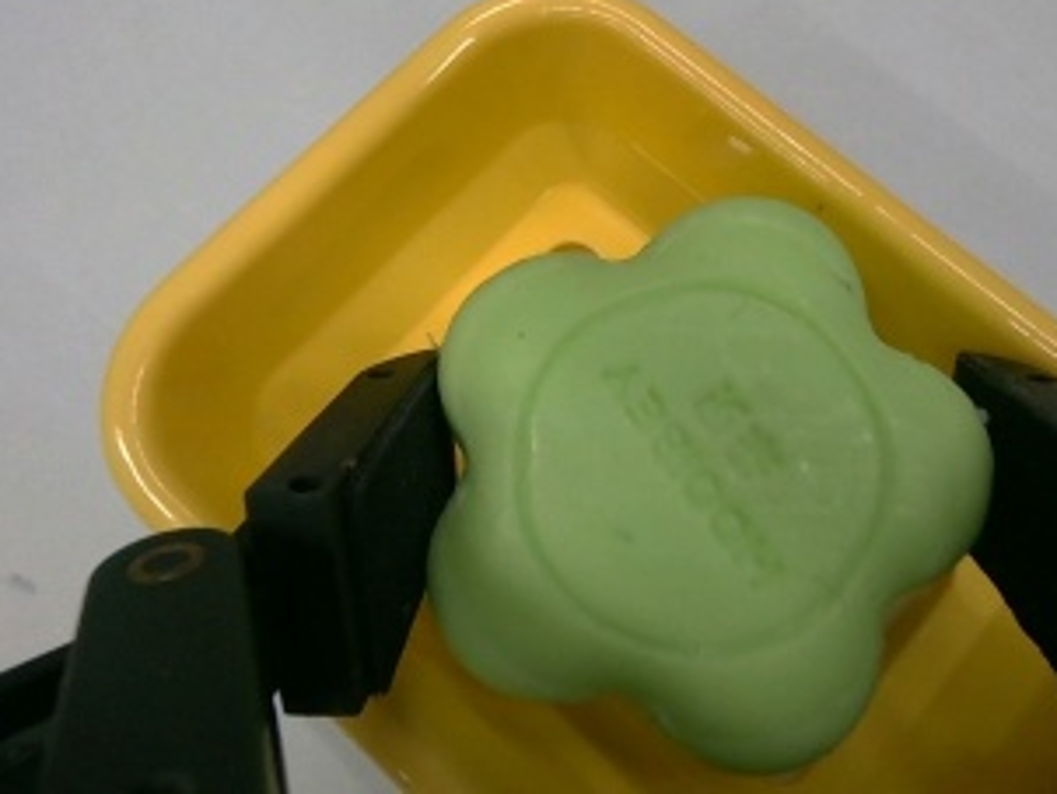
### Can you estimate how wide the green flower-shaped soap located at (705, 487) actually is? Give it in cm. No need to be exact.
The green flower-shaped soap located at (705, 487): about 5 cm.

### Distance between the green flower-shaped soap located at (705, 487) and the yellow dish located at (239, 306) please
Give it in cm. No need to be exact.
About 7 cm apart.

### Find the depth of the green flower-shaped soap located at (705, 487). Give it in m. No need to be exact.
Around 0.07 m.

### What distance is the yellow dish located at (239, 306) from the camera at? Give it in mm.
Looks like 99 mm.

